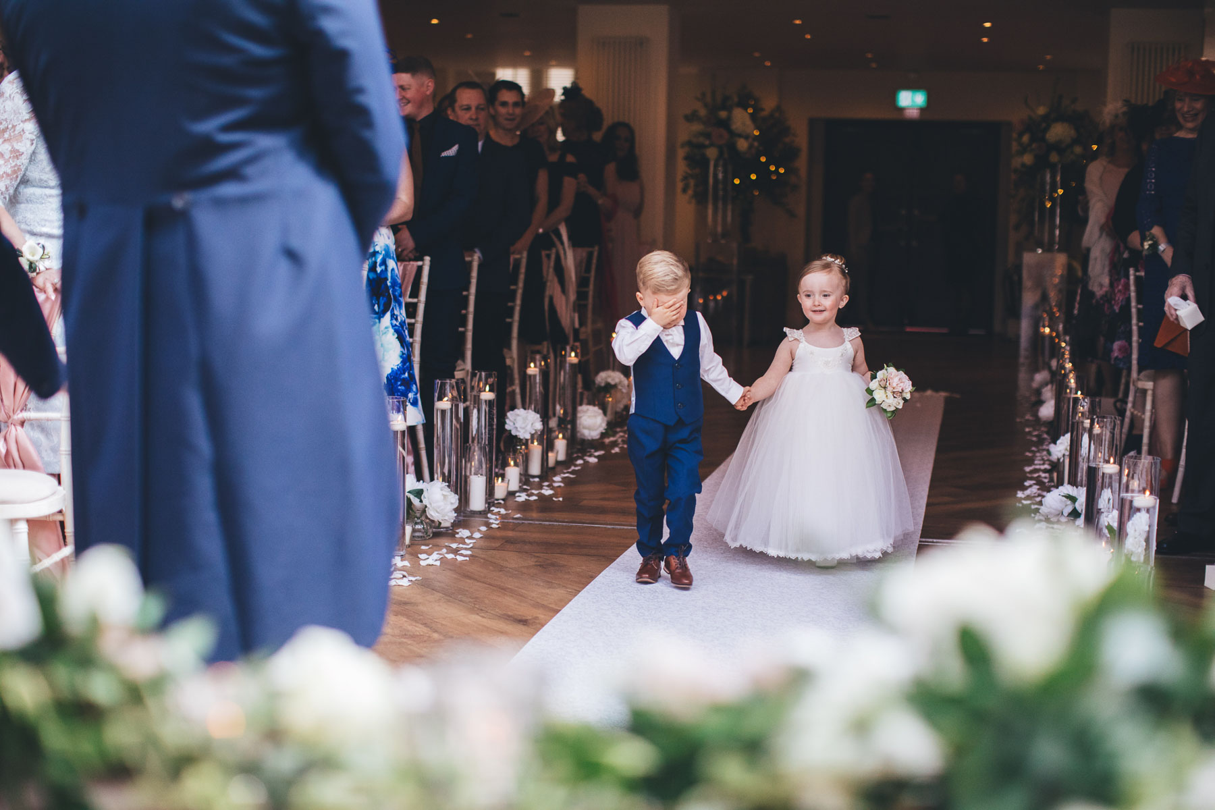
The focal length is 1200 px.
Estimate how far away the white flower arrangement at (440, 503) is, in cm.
435.2
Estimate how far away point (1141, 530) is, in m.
3.391
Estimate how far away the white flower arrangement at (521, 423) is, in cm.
541.4
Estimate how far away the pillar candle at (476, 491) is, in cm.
476.2
